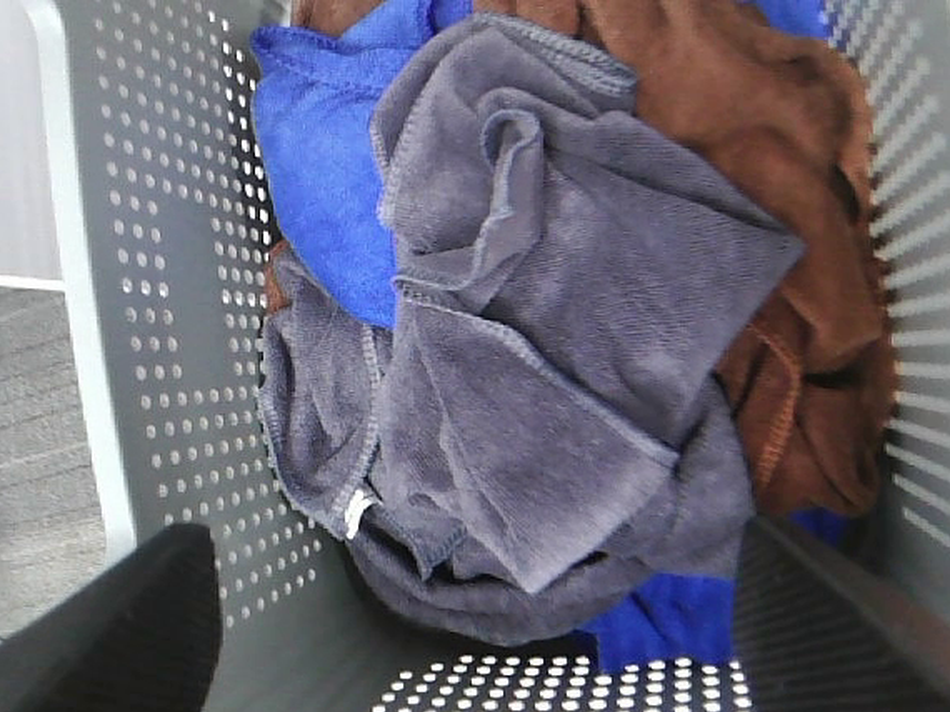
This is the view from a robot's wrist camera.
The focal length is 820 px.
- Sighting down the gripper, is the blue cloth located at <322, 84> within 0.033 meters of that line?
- No.
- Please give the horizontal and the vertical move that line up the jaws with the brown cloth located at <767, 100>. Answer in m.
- Before approaching the brown cloth located at <767, 100>, the arm must first move 0.101 meters right and 0.056 meters up.
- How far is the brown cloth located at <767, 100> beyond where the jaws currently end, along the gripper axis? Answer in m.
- Along the gripper's pointing direction, the brown cloth located at <767, 100> lies ahead of the fingertips by 0.186 meters.
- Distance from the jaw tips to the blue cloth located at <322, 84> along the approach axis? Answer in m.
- The approach depth from the fingertips to the blue cloth located at <322, 84> is about 0.253 meters.
